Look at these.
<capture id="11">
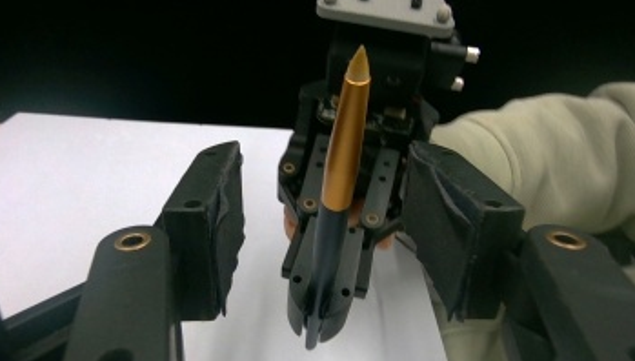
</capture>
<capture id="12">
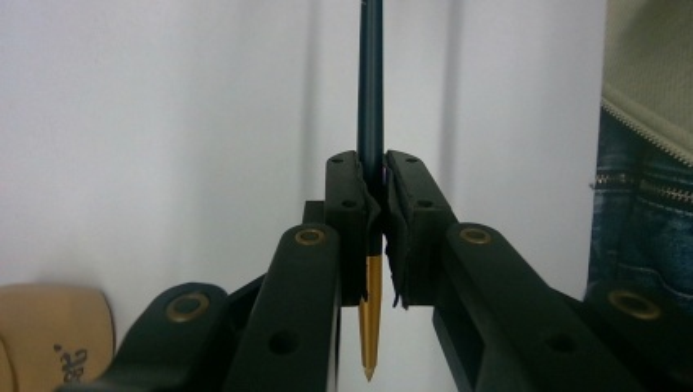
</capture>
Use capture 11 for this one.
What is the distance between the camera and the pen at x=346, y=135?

around 8.2 cm

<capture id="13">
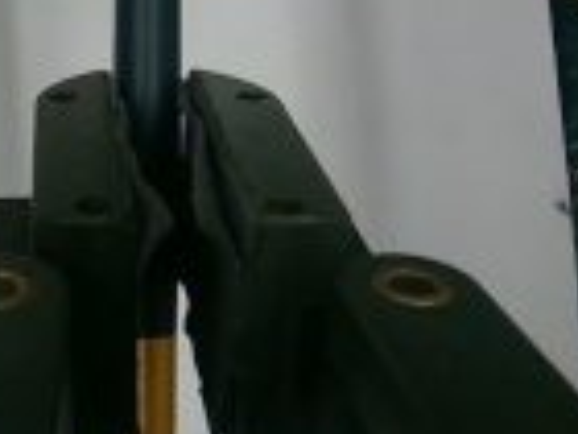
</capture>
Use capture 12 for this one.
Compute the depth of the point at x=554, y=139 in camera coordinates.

around 18.5 cm

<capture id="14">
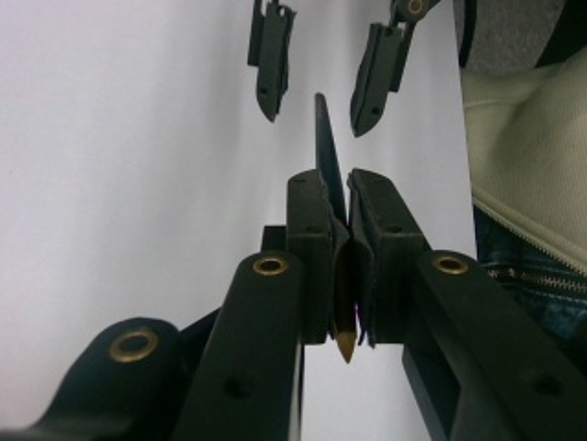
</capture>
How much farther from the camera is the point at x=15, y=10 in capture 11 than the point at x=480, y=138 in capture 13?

73.6 cm

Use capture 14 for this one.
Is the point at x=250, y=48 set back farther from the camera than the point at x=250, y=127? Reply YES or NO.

NO

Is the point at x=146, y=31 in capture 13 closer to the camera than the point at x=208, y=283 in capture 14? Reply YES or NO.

YES

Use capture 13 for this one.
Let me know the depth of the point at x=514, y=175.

around 20.5 cm

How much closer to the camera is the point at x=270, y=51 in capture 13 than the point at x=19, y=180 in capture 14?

3.9 cm

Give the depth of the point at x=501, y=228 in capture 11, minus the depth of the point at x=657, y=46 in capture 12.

-13.2 cm

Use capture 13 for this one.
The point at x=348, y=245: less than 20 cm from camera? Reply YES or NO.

YES

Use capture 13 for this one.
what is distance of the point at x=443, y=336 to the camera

around 7.3 cm

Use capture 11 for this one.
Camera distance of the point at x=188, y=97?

around 101.8 cm

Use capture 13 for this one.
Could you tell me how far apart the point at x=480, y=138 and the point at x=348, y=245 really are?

around 12.9 cm

